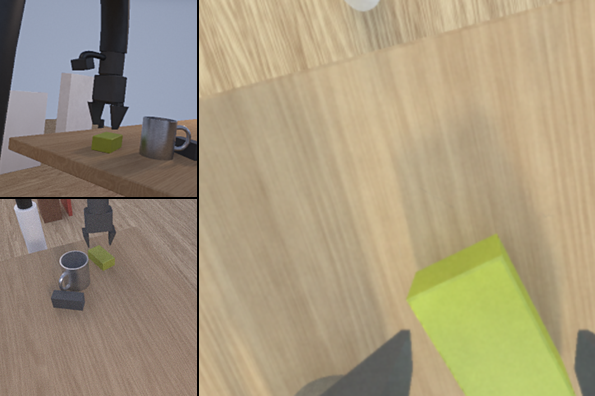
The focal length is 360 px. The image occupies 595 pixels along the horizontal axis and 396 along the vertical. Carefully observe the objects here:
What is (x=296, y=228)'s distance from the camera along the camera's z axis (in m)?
0.19

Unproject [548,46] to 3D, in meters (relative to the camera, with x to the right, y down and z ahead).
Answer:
(0.063, -0.063, 0.151)

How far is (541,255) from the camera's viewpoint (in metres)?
0.17

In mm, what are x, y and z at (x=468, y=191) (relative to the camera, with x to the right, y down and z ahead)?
(34, -2, 170)

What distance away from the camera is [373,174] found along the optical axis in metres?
0.18

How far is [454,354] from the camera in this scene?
0.15 metres

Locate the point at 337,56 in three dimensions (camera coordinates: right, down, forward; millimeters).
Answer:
(-134, -330, 939)

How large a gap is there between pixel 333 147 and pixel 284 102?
0.03 m

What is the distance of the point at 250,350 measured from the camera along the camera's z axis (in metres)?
0.21

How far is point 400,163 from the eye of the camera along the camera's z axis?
173mm

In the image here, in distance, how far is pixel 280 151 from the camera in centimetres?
18.3

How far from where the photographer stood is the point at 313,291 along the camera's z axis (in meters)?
0.20

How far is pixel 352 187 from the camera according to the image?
0.592 feet
